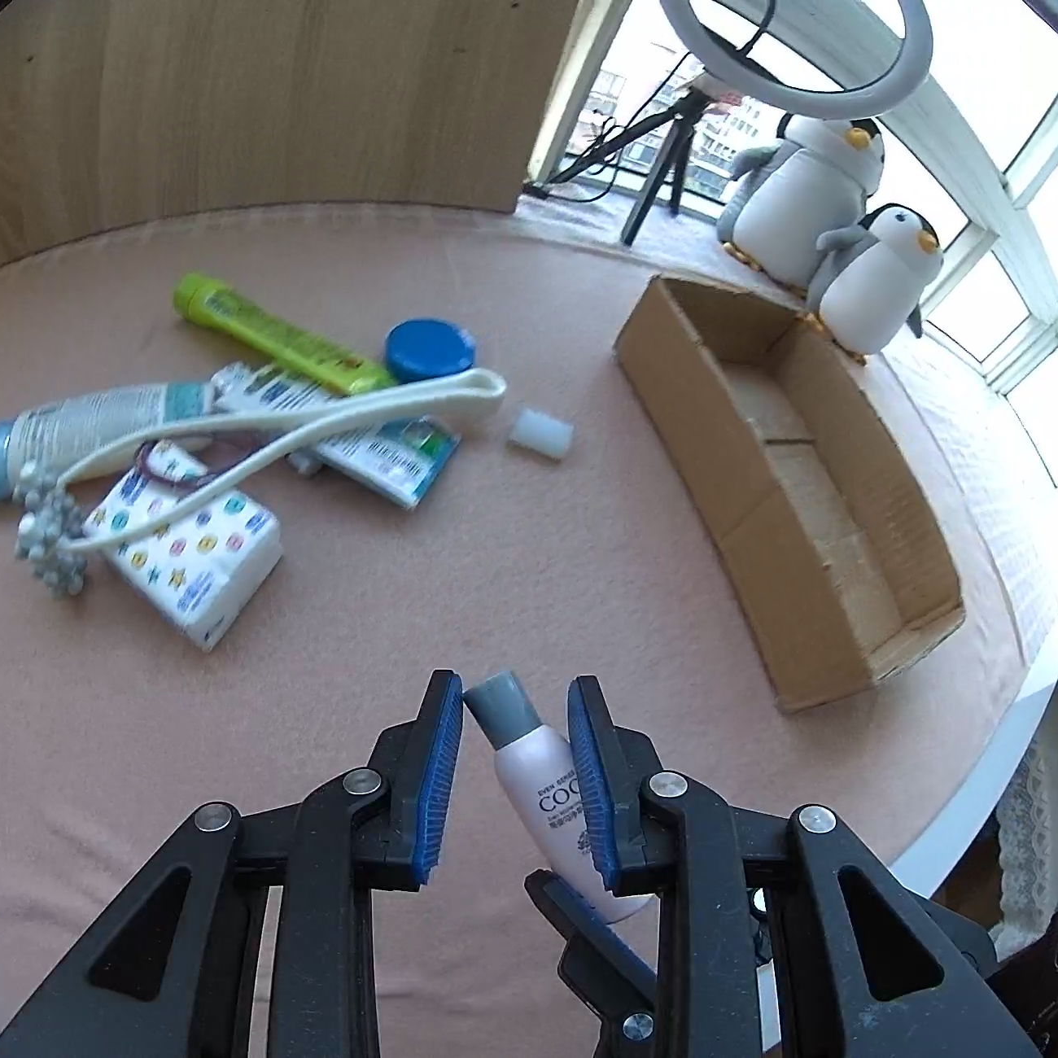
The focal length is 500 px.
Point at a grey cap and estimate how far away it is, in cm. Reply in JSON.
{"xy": [500, 703], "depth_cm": 12.0}
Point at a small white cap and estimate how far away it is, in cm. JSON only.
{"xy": [536, 431], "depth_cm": 24.6}
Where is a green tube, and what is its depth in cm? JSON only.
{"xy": [202, 299], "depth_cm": 20.9}
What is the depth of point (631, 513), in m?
0.253
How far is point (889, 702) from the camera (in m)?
0.253
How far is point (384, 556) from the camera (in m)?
0.205
